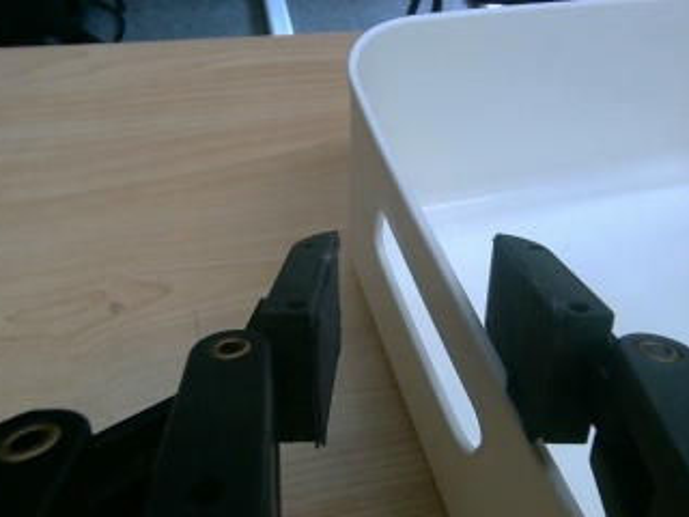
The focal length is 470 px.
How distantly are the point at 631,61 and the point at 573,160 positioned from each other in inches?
2.00

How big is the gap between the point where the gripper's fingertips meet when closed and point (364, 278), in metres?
0.083

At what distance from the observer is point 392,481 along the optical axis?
6.35 inches

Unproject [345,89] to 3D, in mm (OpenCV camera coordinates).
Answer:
(1, -106, 293)

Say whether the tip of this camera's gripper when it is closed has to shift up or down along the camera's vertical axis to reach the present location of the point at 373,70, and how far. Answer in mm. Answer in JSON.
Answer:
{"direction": "up", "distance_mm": 79}

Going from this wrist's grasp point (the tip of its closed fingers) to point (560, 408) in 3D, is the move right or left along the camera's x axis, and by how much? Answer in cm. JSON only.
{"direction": "right", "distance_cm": 2.0}

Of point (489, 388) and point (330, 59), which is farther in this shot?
point (330, 59)

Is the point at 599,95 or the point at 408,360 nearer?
the point at 408,360

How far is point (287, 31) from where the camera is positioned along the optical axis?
1401 mm

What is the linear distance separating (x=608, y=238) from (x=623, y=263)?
0.050 ft

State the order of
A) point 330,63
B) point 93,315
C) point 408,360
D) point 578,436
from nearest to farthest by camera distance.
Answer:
point 578,436 < point 408,360 < point 93,315 < point 330,63

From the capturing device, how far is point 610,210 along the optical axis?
232 mm

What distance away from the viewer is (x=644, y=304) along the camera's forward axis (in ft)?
0.660

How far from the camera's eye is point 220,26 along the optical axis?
1452 millimetres

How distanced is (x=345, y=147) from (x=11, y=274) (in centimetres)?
16.7

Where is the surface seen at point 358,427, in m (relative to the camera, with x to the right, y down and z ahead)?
(0.005, 0.062, 0.172)

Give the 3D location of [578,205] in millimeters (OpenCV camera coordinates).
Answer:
(120, -27, 233)

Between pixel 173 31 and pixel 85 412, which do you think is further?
pixel 173 31

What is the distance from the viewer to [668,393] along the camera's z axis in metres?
0.059

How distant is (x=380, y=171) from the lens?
14.1 cm

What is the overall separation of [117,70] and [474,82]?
0.222 m

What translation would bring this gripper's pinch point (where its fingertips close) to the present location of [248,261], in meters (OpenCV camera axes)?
(-0.059, -0.006, 0.101)

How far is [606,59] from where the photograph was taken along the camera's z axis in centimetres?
20.0

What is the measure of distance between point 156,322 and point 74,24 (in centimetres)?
143.2

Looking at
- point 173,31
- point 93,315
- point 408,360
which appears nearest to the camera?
point 408,360

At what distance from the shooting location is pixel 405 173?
0.713ft
